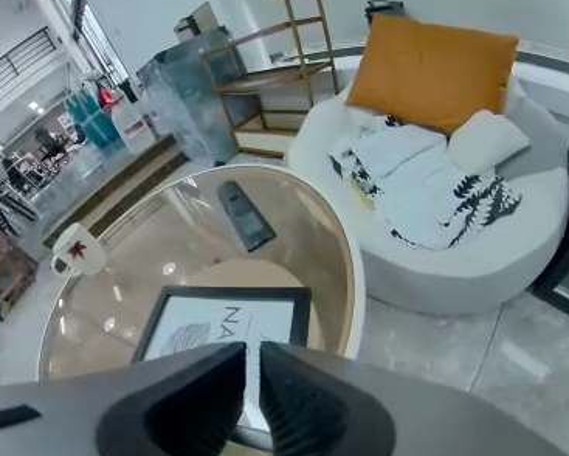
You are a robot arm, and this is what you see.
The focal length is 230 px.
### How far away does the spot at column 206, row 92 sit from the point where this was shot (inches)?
49.3 inches

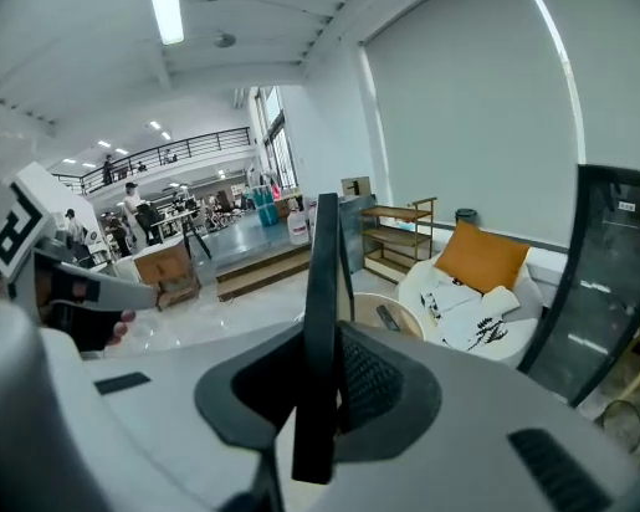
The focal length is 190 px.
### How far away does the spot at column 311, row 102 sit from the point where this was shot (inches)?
90.6 inches

